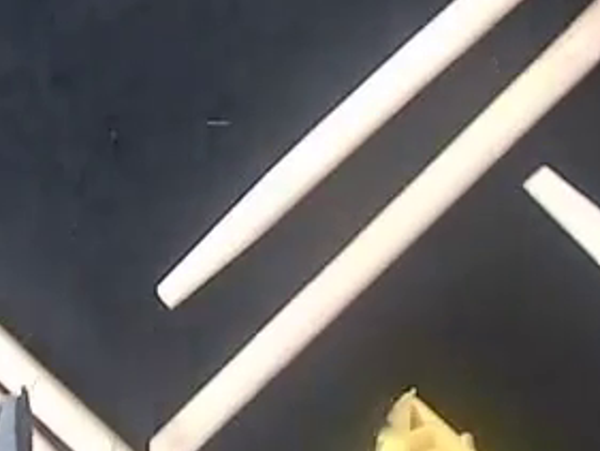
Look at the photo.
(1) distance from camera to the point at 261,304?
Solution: About 140 mm.
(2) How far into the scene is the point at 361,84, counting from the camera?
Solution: About 140 mm.
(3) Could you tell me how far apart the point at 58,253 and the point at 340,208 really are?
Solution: About 42 mm.
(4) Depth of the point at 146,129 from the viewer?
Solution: About 143 mm.
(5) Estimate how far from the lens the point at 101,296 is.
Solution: About 142 mm.
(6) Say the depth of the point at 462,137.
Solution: About 138 mm.
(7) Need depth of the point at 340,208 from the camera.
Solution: About 139 mm.
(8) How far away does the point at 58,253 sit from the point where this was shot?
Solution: About 143 mm.
